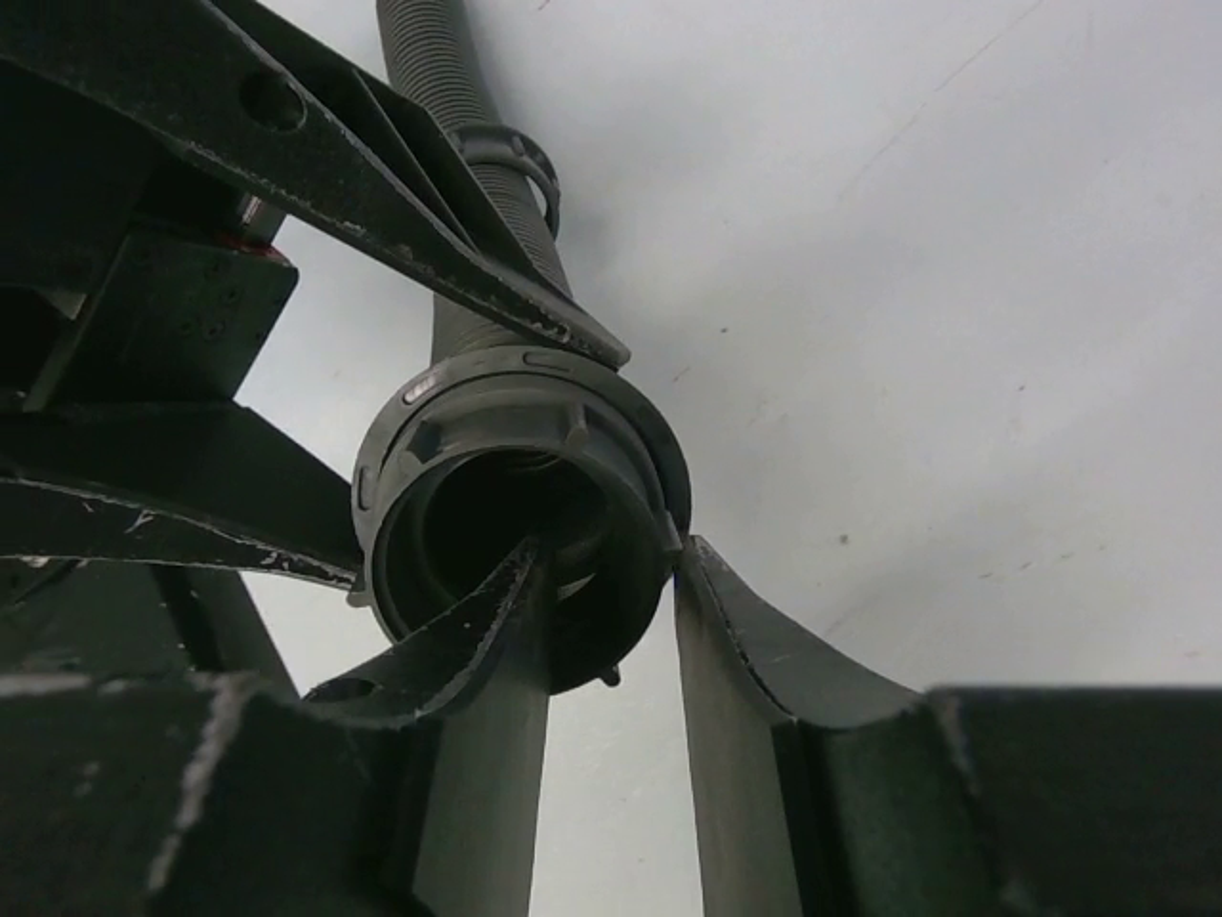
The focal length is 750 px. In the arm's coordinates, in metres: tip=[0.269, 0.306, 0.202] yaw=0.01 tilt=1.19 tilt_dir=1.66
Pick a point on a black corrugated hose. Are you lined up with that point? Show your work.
Black corrugated hose: at (426, 33)
Going straight down, the gripper lands at: (613, 547)
Error right in the picture ≈ -0.126 m
Error up in the picture ≈ 0.294 m
Picture right, in the arm's axes = (cos(yaw), sin(yaw)) = (cos(0.01), sin(0.01)) = (1.000, 0.010)
Picture up, in the arm's axes = (-sin(yaw), cos(yaw)) = (-0.010, 1.000)
Move = error right × picture right + error up × picture up = -0.126 × (1.000, 0.010) + 0.294 × (-0.010, 1.000) = (-0.129, 0.293) m
New position = tip + move = (0.269, 0.306) + (-0.129, 0.293) = (0.140, 0.599) m
Length of the move = √((-0.129)² + 0.293²) = 0.320 m
Lined up (within 0.02 m)? 0.320 ≥ 0.02, so no
